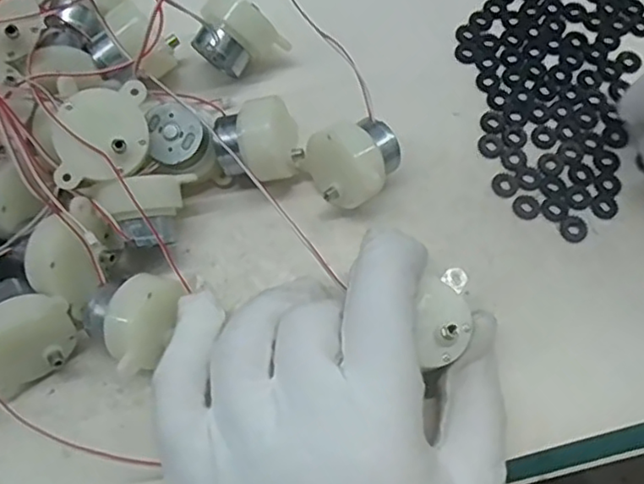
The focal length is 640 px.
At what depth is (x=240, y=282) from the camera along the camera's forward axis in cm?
24.9

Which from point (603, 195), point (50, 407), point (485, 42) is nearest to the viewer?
point (50, 407)

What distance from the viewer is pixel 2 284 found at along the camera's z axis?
0.753ft

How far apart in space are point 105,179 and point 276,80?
0.10m

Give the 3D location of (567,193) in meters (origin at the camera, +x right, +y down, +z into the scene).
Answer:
(0.100, -0.020, 0.260)

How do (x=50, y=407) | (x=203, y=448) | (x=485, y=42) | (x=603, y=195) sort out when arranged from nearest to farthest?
(x=203, y=448) → (x=50, y=407) → (x=603, y=195) → (x=485, y=42)

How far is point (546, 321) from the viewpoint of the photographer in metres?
0.25

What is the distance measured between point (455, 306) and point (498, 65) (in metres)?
0.12

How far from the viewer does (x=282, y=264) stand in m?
0.25

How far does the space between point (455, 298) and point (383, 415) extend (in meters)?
0.06

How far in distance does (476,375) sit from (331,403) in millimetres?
57

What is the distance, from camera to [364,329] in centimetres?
19.7

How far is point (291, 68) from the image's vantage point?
28.6 cm

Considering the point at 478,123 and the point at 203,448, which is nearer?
the point at 203,448

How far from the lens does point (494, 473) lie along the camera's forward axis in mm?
204

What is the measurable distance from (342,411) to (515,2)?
213 mm

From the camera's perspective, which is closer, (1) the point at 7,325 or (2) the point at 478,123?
(1) the point at 7,325

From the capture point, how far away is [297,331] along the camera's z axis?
0.665ft

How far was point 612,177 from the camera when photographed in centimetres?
26.3

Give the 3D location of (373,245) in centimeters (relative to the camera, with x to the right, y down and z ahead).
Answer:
(1.8, 0.1, 21.7)

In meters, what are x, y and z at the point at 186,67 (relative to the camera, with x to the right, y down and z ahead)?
(-0.060, -0.078, 0.284)

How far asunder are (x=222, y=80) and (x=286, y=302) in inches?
4.64
